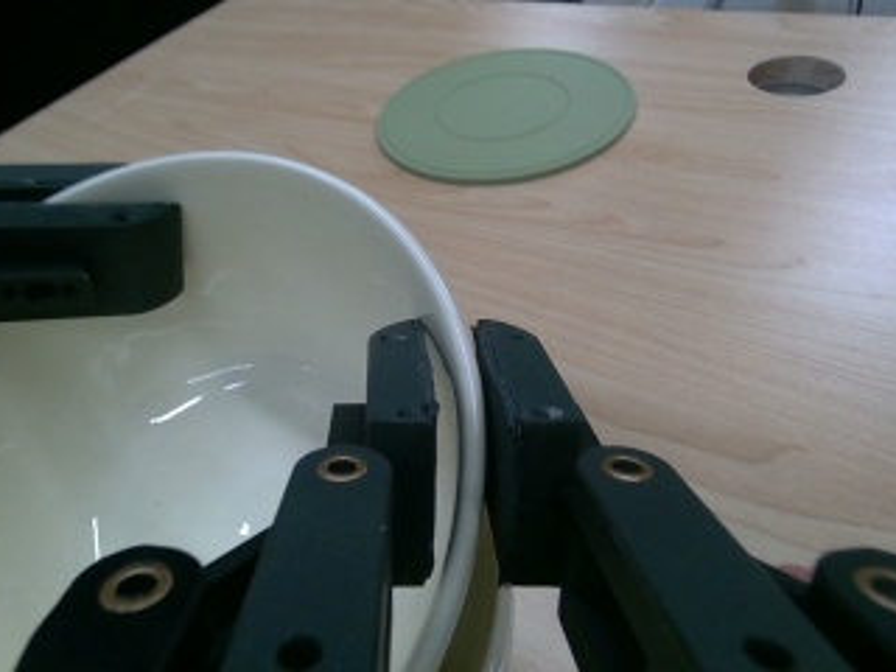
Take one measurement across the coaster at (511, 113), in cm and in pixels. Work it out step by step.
Real size ≈ 15.7 cm
Edge pixels: (379, 117), (631, 117)
Size in pixels = 631 - 379 = 252 px
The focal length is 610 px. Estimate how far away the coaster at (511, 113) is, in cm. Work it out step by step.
Depth = focal length · real size / size in pixels = 610 · 15.7 / 252 = 38.0 cm
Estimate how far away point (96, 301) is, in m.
0.112
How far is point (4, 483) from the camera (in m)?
0.147
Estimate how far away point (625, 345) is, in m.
0.246
